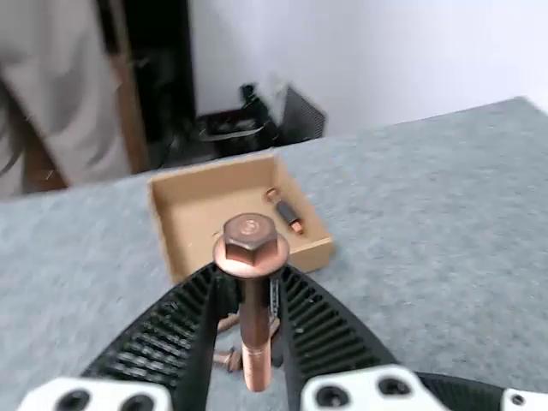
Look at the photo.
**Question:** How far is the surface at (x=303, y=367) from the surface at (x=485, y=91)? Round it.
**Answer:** Approx. 79 centimetres

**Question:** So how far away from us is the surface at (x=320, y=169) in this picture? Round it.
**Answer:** Approx. 56 centimetres

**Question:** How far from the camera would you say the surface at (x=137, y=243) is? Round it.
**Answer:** Approx. 48 centimetres

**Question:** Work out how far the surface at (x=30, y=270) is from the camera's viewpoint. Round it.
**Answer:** Approx. 47 centimetres

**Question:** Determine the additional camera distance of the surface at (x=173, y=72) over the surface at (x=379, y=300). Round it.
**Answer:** Approx. 121 centimetres

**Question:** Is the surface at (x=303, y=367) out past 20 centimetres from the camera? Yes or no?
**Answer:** No

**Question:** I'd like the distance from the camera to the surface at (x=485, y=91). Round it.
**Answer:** Approx. 72 centimetres

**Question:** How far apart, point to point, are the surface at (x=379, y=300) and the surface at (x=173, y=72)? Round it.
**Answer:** Approx. 144 centimetres

